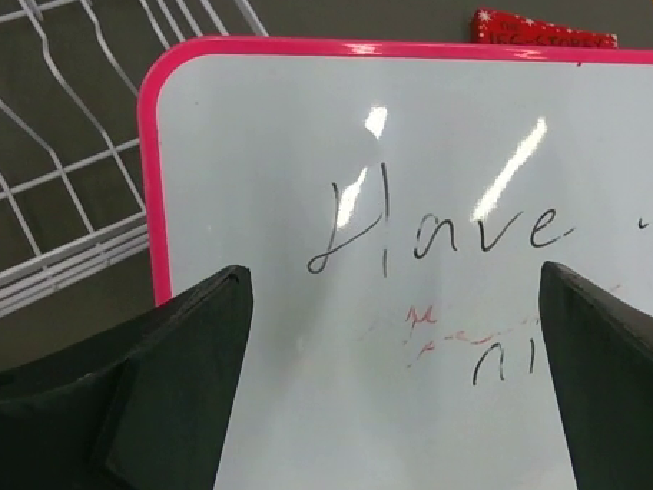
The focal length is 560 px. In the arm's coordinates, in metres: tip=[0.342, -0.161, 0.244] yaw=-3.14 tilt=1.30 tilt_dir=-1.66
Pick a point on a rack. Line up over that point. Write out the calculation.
Rack: at (33, 208)
Spot straight below the gripper: (330, 336)
Gap right in the picture: about -0.161 m
Gap up in the picture: about 0.089 m
Picture right, in the arm's axes = (cos(yaw), sin(yaw)) = (cos(-3.14), sin(-3.14)) = (-1.000, -0.002)
Picture up, in the arm's axes = (-sin(yaw), cos(yaw)) = (0.002, -1.000)
Move = gap right * picture right + gap up * picture up = -0.161 * (-1.000, -0.002) + 0.089 * (0.002, -1.000) = (0.161, -0.089) m
New position = tip + move = (0.342, -0.161) + (0.161, -0.089) = (0.503, -0.250) m
Length of the move = sqrt(0.161^2 + (-0.089)^2) = 0.184 m
Lined up before moving (within 0.02 m)? 0.184 >= 0.02, so no
